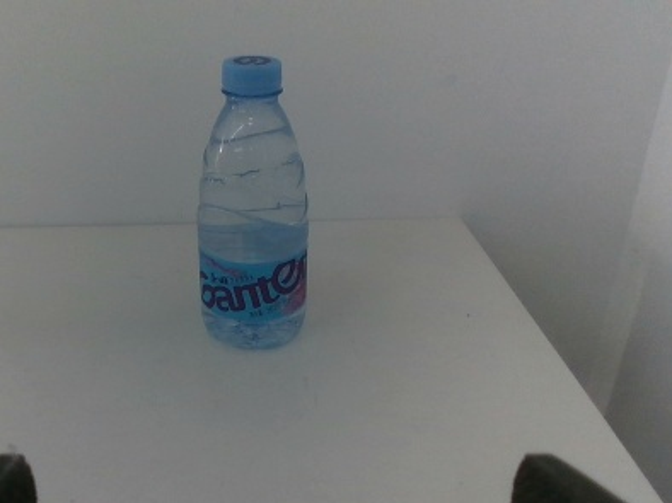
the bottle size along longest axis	6.5 inches.
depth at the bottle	16.4 inches.
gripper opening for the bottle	2.3 inches.
